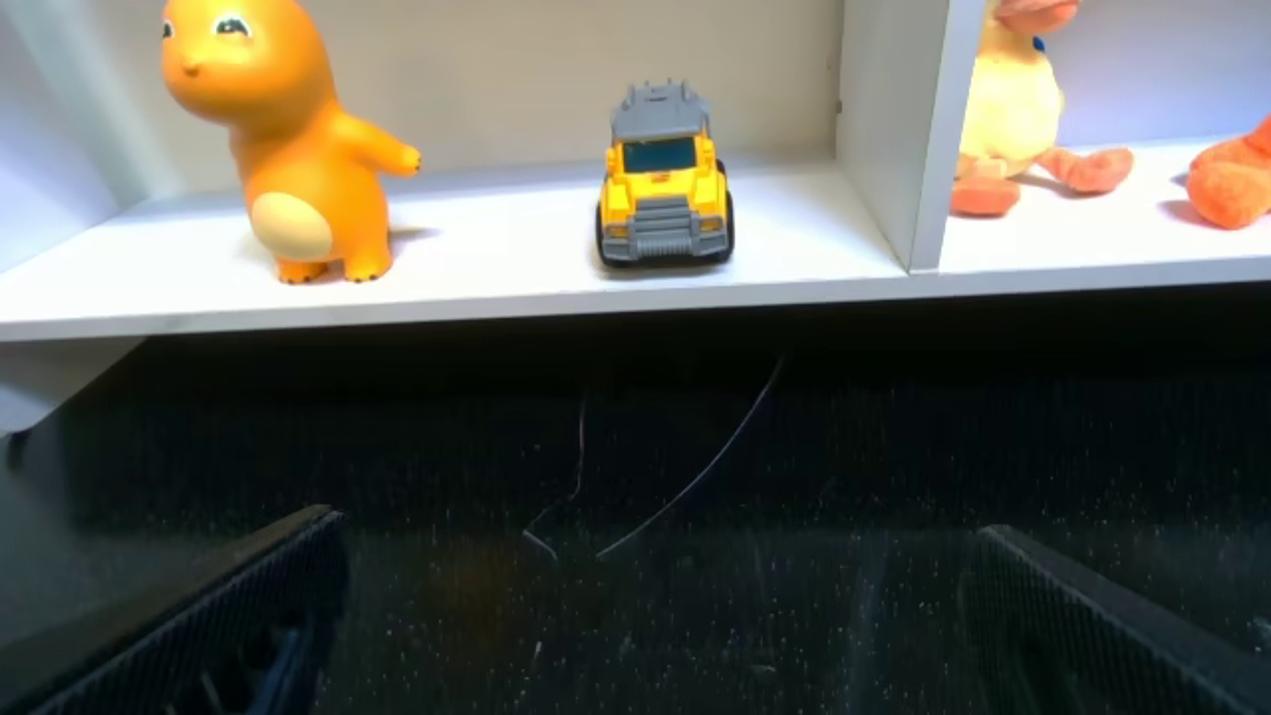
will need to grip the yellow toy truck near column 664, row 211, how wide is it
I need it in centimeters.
About 5.4 cm.
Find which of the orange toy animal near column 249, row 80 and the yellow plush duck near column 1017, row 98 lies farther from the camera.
The yellow plush duck.
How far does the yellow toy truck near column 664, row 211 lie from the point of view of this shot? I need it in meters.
About 0.279 m.
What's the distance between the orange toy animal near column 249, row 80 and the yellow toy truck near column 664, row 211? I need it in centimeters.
About 18.1 cm.
